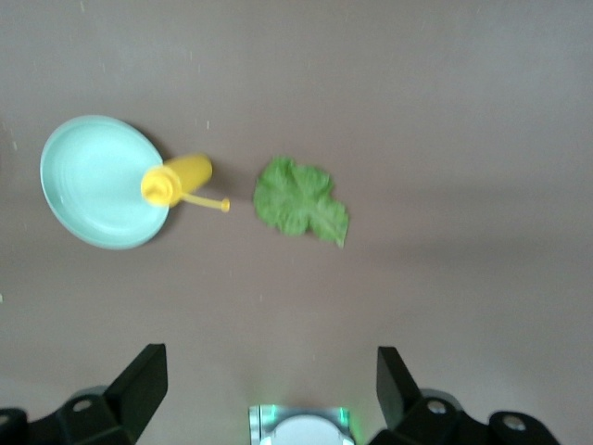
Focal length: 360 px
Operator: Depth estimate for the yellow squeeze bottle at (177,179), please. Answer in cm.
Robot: It's roughly 41.4 centimeters from the lens.
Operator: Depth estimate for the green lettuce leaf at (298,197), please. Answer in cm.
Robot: It's roughly 54.3 centimeters from the lens.
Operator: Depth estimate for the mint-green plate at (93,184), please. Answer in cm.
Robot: It's roughly 55.8 centimeters from the lens.
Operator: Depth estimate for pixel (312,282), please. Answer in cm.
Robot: It's roughly 60.1 centimeters from the lens.
